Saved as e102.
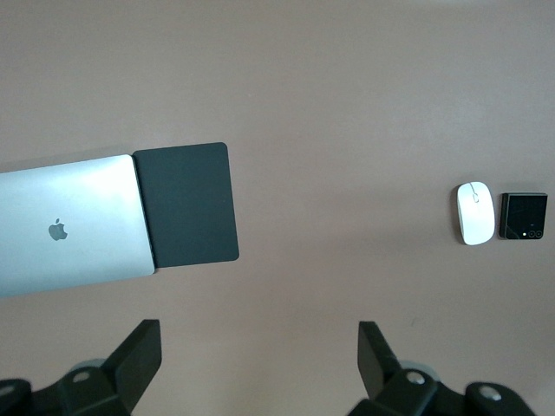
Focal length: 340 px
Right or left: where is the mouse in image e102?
right
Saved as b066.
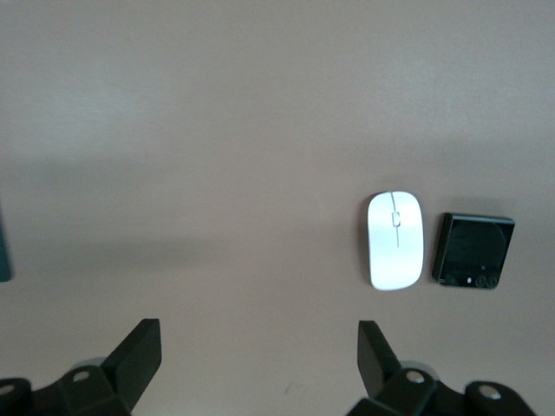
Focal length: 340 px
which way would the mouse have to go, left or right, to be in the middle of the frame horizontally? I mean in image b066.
left
